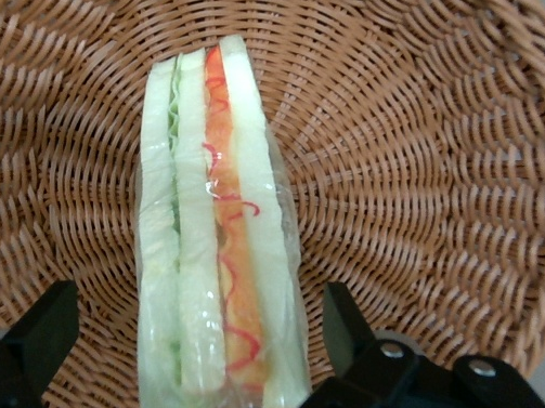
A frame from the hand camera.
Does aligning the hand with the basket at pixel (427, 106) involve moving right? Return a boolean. True
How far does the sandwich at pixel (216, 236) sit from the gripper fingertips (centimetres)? 4.0
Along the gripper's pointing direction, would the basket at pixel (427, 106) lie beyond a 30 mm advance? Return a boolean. True
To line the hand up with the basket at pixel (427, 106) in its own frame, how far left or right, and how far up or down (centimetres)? right 11.2, up 6.8
